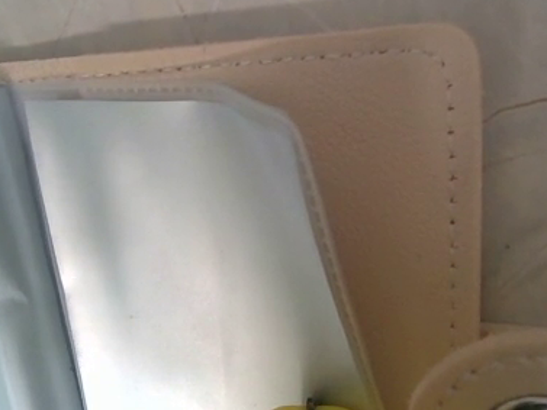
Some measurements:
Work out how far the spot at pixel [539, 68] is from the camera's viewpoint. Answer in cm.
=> 6.8 centimeters
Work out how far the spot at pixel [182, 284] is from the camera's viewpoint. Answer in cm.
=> 9.3 centimeters
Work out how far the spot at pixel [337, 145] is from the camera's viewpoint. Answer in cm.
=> 7.9 centimeters
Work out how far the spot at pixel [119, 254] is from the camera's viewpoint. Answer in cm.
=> 9.6 centimeters
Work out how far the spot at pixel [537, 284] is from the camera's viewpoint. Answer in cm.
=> 7.5 centimeters
